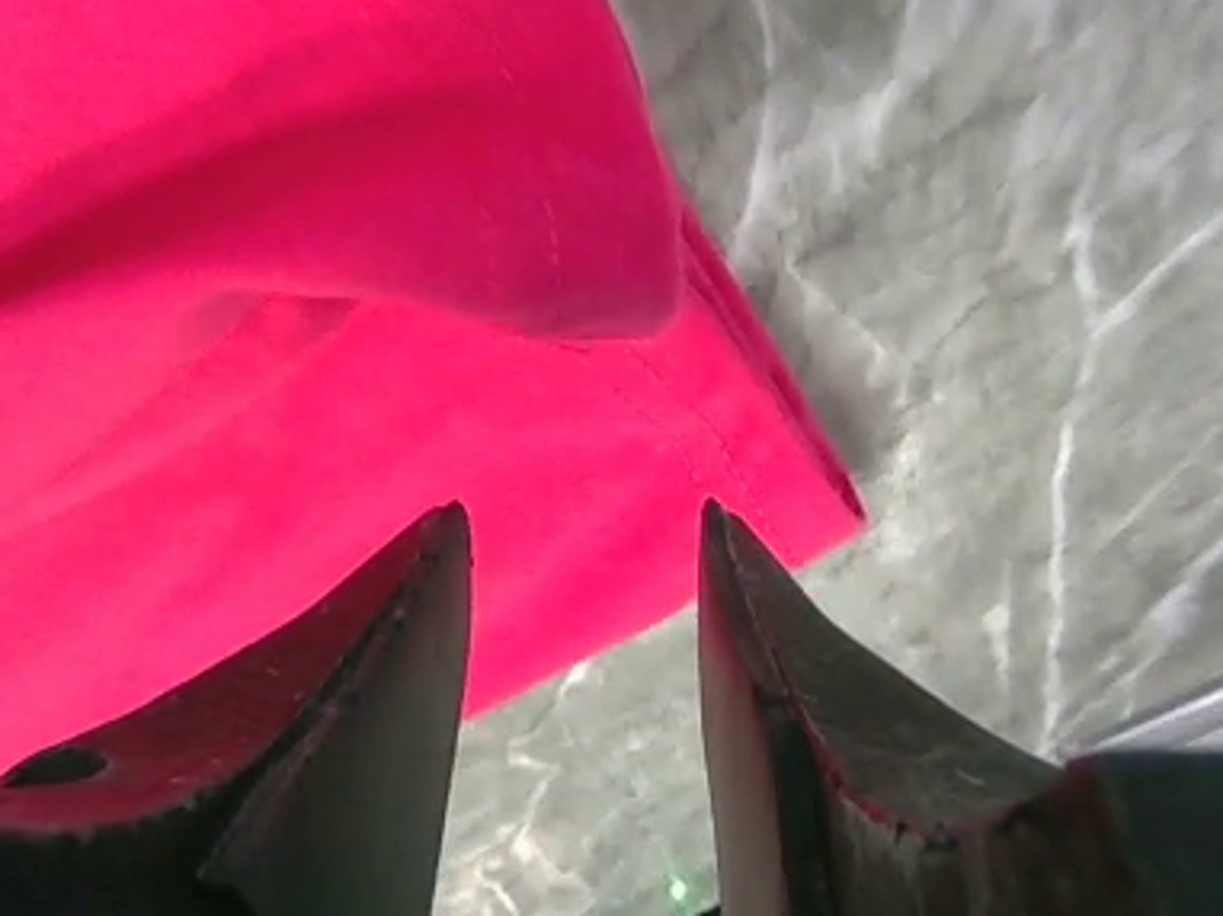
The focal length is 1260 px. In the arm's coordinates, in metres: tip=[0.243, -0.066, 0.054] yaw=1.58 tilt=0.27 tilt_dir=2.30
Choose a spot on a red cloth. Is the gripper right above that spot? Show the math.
Red cloth: at (126, 193)
Where the gripper would land: (534, 343)
Error right in the image ≈ -0.049 m
Error up in the image ≈ 0.028 m
Image right, in the arm's axes = (cos(yaw), sin(yaw)) = (cos(1.58), sin(1.58)) = (-0.009, 1.000)
Image up, in the arm's axes = (-sin(yaw), cos(yaw)) = (-1.000, -0.009)
Move = error right · image right + error up · image up = -0.049 · (-0.009, 1.000) + 0.028 · (-1.000, -0.009) = (-0.028, -0.049) m
Goal = tip + move = (0.243, -0.066) + (-0.028, -0.049) = (0.215, -0.115) m
Length of the move = √((-0.028)² + (-0.049)²) = 0.056 m
Lined up (within 0.02 m)? 0.056 ≥ 0.02, so no
